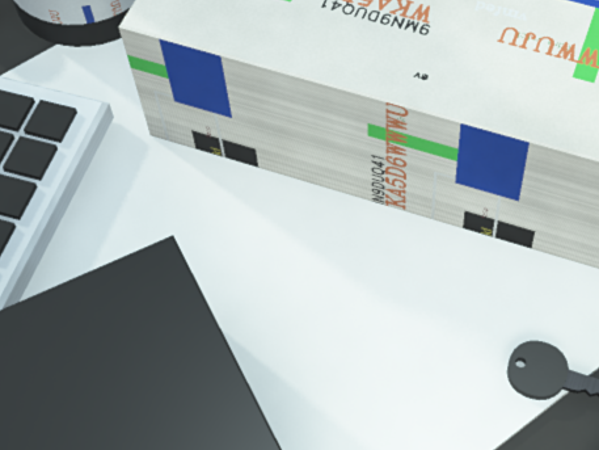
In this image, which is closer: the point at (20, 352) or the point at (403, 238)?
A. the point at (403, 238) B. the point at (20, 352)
B
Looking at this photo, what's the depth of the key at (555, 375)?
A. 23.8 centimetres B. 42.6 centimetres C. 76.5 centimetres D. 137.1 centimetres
B
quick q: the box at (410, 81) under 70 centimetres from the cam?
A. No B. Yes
B
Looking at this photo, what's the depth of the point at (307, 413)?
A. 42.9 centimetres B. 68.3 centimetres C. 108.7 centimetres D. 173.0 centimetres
A
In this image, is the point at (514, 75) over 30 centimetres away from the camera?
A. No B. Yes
B
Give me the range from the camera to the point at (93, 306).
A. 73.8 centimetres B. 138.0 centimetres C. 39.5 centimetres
C
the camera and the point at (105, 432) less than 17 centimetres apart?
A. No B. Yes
A
